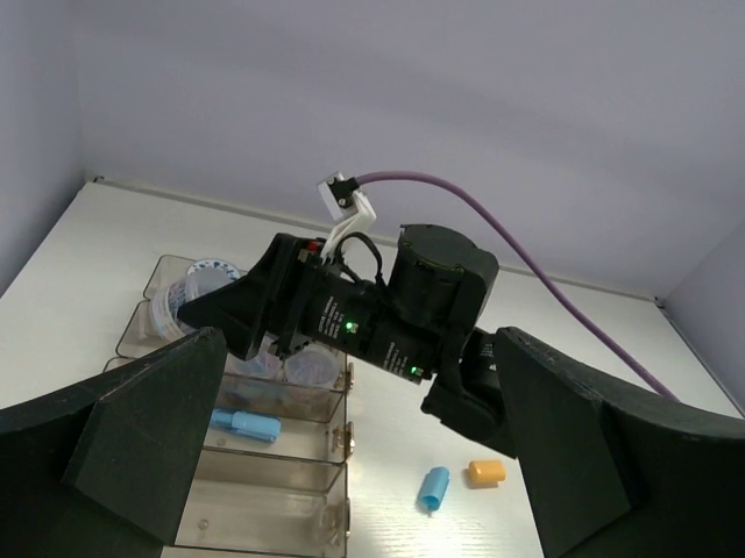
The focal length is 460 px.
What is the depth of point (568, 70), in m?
0.670
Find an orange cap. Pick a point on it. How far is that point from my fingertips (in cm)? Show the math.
Where the fingertips would meet: pixel (357, 335), depth ≈ 14.9 cm
Orange cap: pixel (485, 472), depth ≈ 50.4 cm
Forward = object depth - fingertip depth = 50.4 - 14.9 = 35.5 cm
Right of the fingertips ≈ 12.8 cm
Down from the fingertips ≈ 19.2 cm
Straight-line distance = √(forward² + right² + down²) = √(35.5² + 12.8² + 19.2²) = 42.3 cm
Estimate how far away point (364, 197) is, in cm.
36.6
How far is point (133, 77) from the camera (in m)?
0.622
